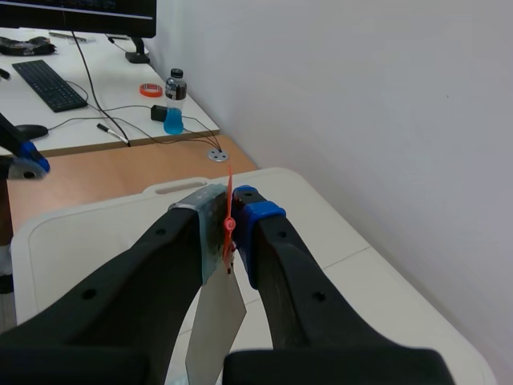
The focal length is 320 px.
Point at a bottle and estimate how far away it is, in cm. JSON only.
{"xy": [175, 84], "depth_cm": 101.2}
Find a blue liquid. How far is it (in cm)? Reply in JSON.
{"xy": [173, 124], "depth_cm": 112.1}
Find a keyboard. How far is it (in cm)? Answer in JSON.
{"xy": [56, 92], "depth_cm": 112.8}
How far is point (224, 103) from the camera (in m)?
1.18
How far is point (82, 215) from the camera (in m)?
0.50
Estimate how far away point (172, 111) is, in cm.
109.6
